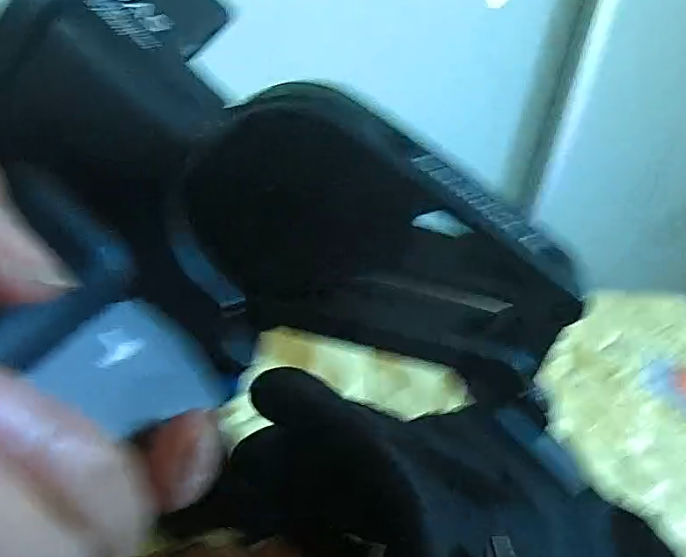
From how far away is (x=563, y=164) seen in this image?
3.823ft

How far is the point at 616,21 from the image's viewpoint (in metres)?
1.069

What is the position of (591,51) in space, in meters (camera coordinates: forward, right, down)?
(1.067, 0.419, -0.420)

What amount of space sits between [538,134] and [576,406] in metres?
0.779

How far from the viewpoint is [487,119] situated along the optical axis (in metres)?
1.060

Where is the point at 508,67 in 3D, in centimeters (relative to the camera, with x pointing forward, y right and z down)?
(103.1, 25.9, -35.8)

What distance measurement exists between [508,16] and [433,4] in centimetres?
14.4

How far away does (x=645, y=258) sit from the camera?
1.377 metres

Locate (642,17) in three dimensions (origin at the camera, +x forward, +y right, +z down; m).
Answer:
(1.088, 0.534, -0.520)

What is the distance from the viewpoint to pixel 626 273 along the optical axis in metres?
1.365

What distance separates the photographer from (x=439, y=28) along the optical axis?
951 mm

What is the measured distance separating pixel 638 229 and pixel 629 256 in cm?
6.3

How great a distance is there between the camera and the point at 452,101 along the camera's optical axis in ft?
3.340

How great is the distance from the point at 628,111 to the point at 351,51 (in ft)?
1.960

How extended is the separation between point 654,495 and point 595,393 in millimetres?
121

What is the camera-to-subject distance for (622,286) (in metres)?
1.378

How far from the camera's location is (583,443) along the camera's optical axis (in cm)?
39.9
